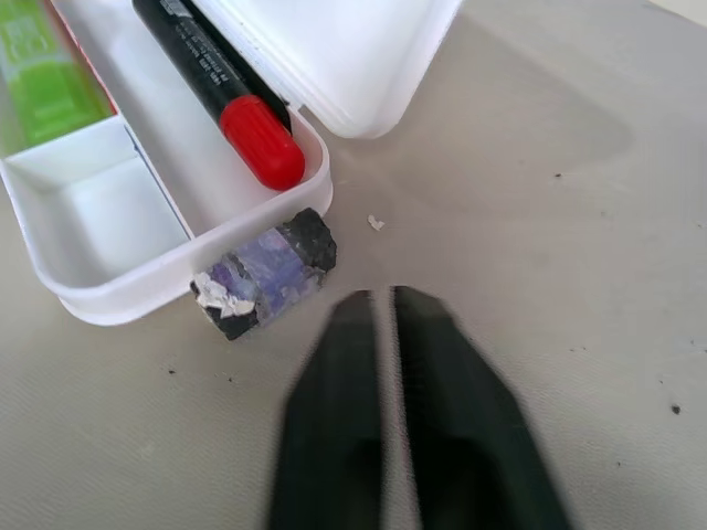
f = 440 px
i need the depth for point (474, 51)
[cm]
17.8 cm
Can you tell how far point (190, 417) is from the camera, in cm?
10.4 cm
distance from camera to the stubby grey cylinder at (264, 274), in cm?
10.7 cm
